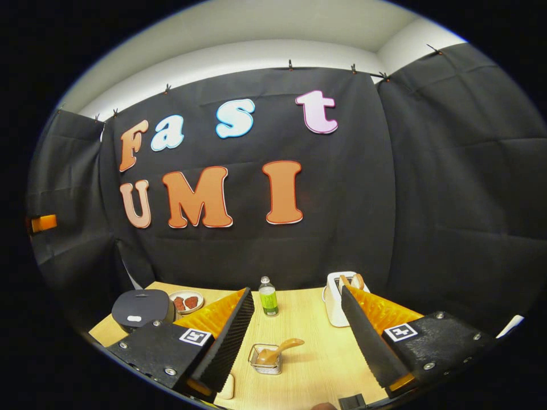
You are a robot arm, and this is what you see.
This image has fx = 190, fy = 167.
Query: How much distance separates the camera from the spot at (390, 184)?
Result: The camera is 760 mm from the spot at (390, 184).
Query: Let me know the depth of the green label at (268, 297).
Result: Its depth is about 583 mm.
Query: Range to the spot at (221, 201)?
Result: Close to 818 mm.
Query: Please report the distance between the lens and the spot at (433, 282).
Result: That's 478 mm.
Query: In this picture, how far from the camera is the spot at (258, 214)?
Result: I'd estimate 824 mm.
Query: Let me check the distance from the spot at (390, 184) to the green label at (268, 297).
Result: They're about 796 mm apart.
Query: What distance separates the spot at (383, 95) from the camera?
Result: Roughly 728 mm from the viewpoint.
